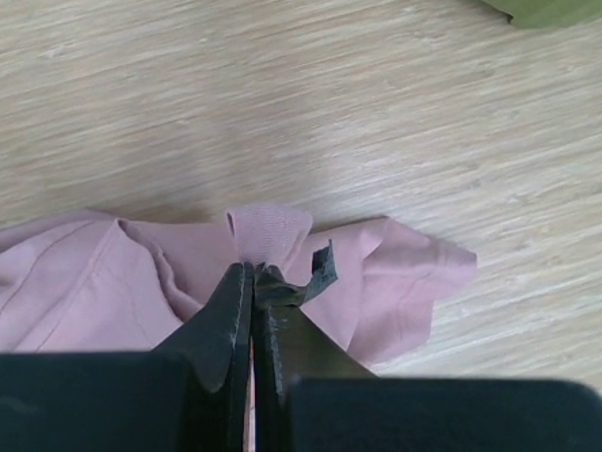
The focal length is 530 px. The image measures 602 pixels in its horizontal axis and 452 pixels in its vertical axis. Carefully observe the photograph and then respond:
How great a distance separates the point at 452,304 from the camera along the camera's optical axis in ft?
1.244

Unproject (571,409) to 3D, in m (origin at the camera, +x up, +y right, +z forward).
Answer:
(-0.011, 0.017, 0.035)

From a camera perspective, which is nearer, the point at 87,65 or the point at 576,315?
the point at 87,65

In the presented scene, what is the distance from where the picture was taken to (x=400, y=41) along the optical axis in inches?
14.46

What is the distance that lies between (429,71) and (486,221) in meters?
0.112

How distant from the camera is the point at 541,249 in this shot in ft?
1.265

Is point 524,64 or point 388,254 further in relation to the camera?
point 524,64

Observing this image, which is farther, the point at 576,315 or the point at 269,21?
the point at 576,315

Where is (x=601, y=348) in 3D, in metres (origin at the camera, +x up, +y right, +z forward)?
(-0.087, 0.214, 0.394)

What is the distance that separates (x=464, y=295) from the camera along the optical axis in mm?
380

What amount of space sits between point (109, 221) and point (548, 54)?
32.2 cm

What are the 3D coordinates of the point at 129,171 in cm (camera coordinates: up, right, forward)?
(3.6, -11.5, 34.7)

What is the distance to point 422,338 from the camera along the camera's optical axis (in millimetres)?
376

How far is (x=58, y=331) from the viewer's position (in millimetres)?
311

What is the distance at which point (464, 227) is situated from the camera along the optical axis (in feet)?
1.240

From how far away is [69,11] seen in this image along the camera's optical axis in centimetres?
33.8

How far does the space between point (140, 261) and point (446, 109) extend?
0.230 metres

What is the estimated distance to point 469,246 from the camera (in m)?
0.379

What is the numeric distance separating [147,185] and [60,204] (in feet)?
0.193

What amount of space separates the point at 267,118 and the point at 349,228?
92mm

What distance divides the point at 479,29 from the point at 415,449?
39.1 centimetres
